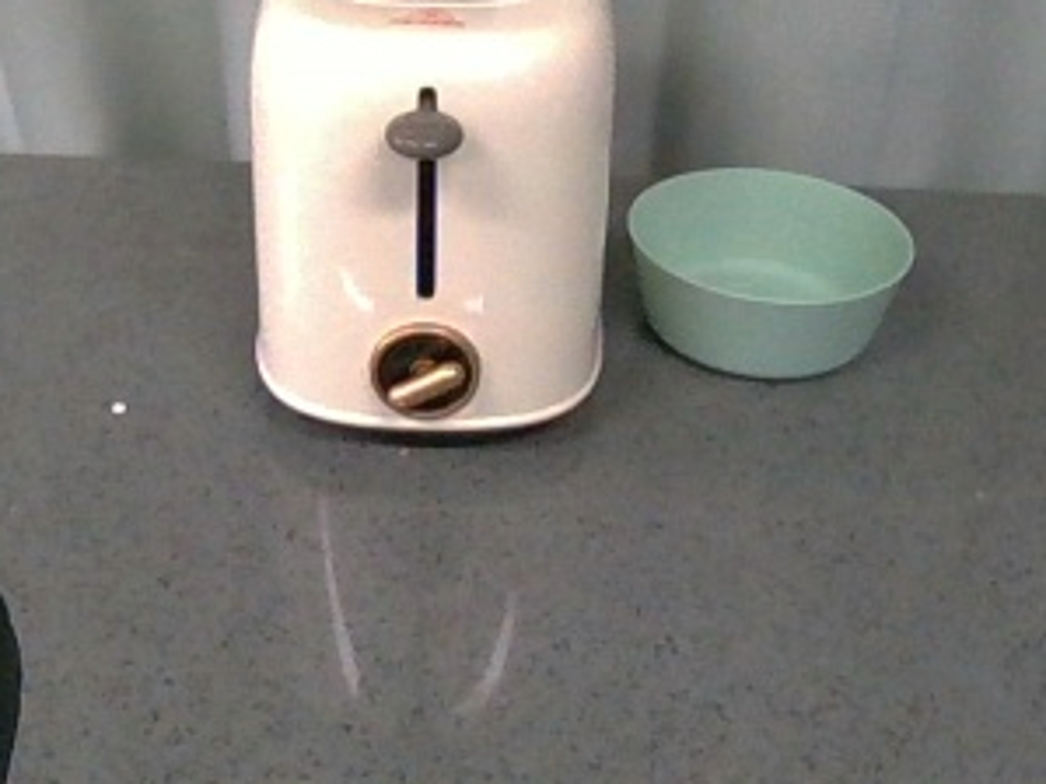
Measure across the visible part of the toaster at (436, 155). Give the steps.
Actual size ≈ 12.1 cm
Edge pixels: (253, 155), (606, 155)
Size in pixels = 606 - 253 = 353 px
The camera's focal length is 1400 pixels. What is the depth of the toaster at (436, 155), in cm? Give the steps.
Depth = focal length × actual size / size in pixels = 1400 × 12.1 / 353 = 48.0 cm
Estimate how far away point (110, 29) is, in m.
0.74
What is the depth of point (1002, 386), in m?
0.58
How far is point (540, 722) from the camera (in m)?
0.42
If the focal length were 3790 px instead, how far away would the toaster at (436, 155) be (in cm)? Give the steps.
Depth = focal length × actual size / size in pixels = 3790 × 12.1 / 353 = 129.9 cm
